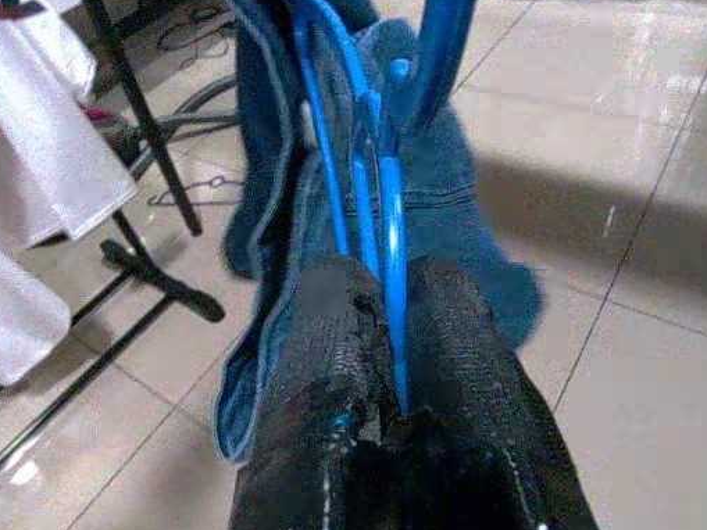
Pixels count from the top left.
Tell which is farther away: the spot at pixel (589, 354) or the spot at pixel (652, 193).
=> The spot at pixel (652, 193)
how far away is the spot at pixel (111, 391) from the camera in this shot
Answer in inches. No need to be exact.
=> 40 in
Depth to the spot at pixel (636, 318), please. Answer in inches. No need to be exact.
=> 36 in
At what distance from the camera does the spot at pixel (42, 63) appear (inches)? No need to be exact.
=> 29 in
How much distance separates the camera from the spot at pixel (389, 335) (inches)? No need to be exact.
=> 3 in
